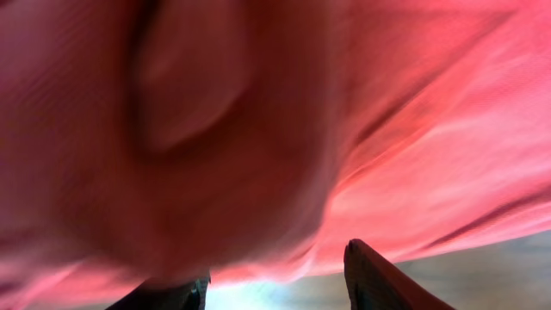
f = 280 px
Input: The red cloth at (280,112): lateral and vertical shift needed to align the TCP? Use a full sentence.
Output: To face the red cloth at (280,112) head-on, the hand should translate 0.2 centimetres to the right and 4.1 centimetres up.
Input: What's the forward offset of the red cloth at (280,112) from the fingertips along the tool axis? Use a full sentence.
Output: Along the gripper's pointing direction, the red cloth at (280,112) lies ahead of the fingertips by 2.9 centimetres.
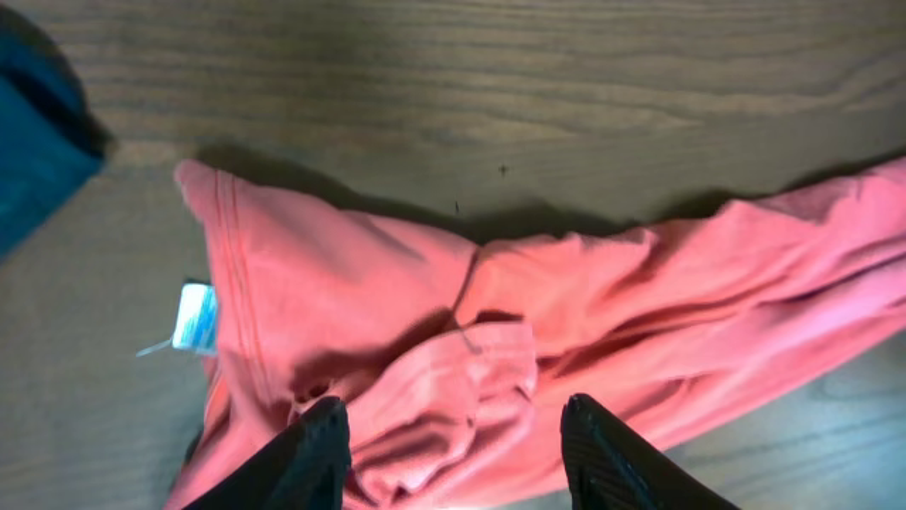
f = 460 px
Input: What's the forward offset of the fabric at (677,318) from the fingertips along the tool axis? Use a full sentence.
Output: Along the gripper's pointing direction, the fabric at (677,318) lies ahead of the fingertips by 18.0 centimetres.
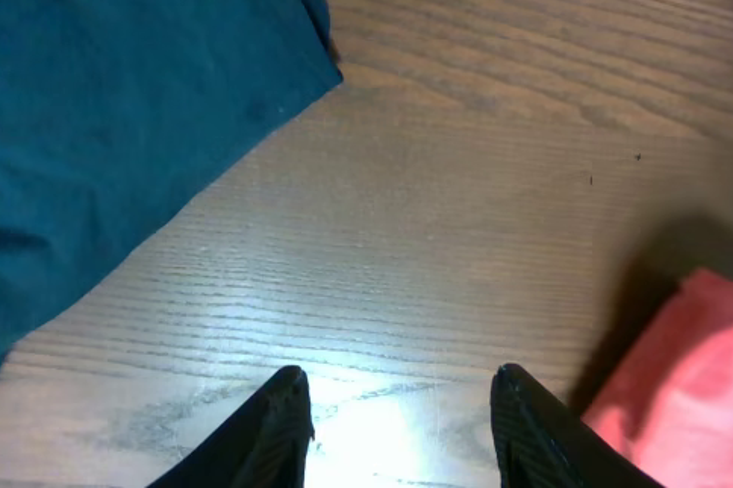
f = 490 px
Input: What's the forward offset of the fabric at (117,58) from the fingertips along the tool axis? Use a full sentence.
Output: Along the gripper's pointing direction, the fabric at (117,58) lies ahead of the fingertips by 14.3 centimetres.
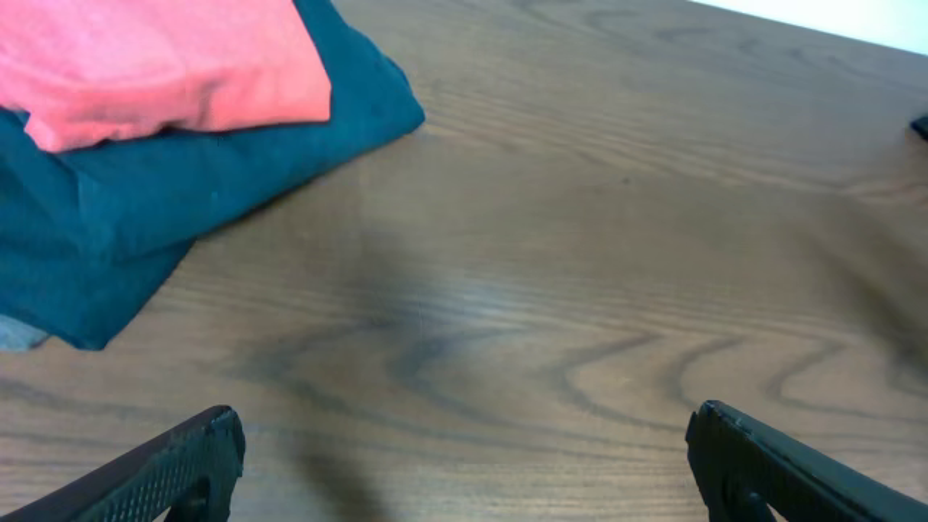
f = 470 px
Input: What's the forward offset of the fabric at (121,67) from the fingertips along the tool axis? Use a full sentence.
Output: Along the gripper's pointing direction, the fabric at (121,67) lies ahead of the fingertips by 19.5 centimetres.
